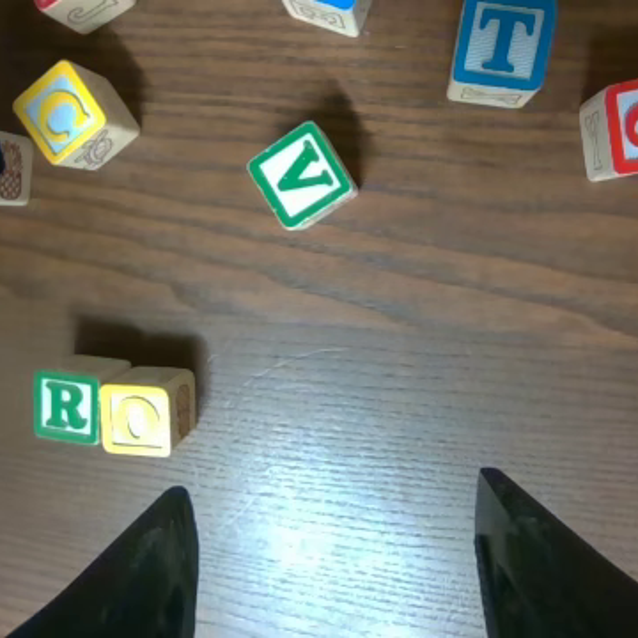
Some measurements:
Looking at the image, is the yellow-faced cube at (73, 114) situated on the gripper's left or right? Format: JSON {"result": "left"}
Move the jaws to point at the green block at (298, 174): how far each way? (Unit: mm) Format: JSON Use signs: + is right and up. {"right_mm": -8, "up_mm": 31}
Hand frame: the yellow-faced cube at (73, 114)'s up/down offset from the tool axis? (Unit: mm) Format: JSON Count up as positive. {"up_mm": 50}
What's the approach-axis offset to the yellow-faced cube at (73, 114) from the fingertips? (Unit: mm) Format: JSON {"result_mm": 160}
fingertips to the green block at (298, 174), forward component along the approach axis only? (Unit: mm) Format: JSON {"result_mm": 141}
